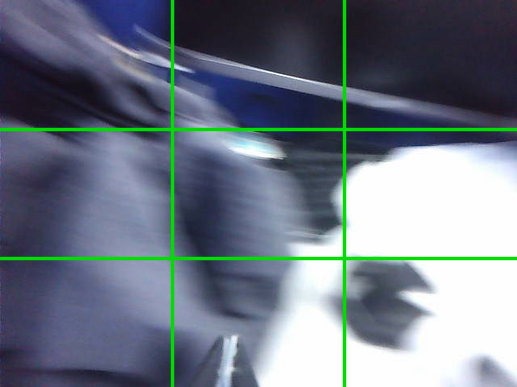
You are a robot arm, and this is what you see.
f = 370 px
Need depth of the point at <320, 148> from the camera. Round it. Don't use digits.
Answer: twenty-two inches
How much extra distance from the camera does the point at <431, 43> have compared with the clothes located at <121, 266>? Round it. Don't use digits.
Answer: twelve inches
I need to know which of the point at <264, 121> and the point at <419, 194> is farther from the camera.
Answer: the point at <264, 121>
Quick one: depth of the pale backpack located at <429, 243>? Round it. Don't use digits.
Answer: fourteen inches
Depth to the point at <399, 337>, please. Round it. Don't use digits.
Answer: twelve inches
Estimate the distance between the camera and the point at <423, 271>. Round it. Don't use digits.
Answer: thirteen inches
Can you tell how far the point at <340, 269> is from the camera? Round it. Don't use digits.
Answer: fifteen inches
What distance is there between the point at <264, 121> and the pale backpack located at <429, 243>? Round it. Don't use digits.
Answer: thirteen inches
